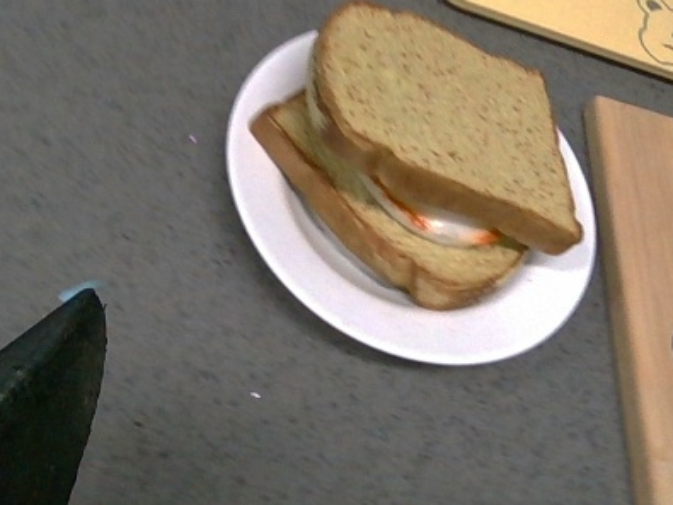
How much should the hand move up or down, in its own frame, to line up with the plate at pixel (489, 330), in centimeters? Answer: 14.3 down
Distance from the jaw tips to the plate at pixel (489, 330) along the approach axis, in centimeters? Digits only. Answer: 16.1
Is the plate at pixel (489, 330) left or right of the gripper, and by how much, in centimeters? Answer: 6.8 right
